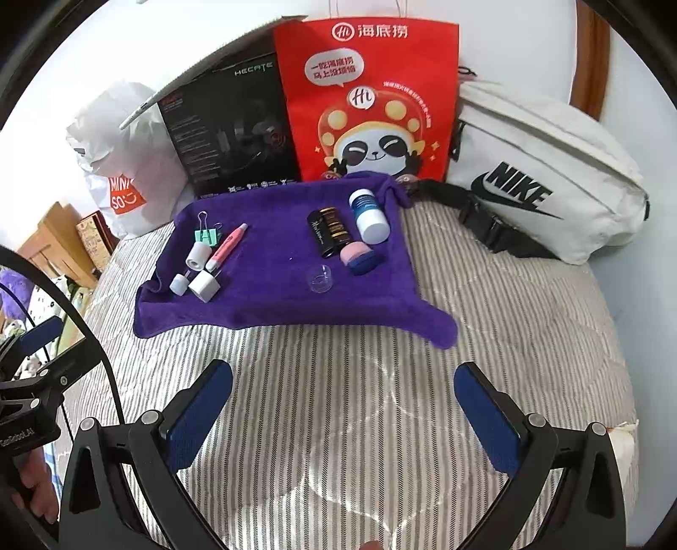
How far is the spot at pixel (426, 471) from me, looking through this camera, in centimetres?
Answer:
Looks like 17.5 cm.
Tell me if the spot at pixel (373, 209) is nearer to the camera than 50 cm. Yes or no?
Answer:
yes
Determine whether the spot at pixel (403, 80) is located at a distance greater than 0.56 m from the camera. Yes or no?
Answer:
no
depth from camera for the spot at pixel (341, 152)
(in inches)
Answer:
13.3 in, roughly.
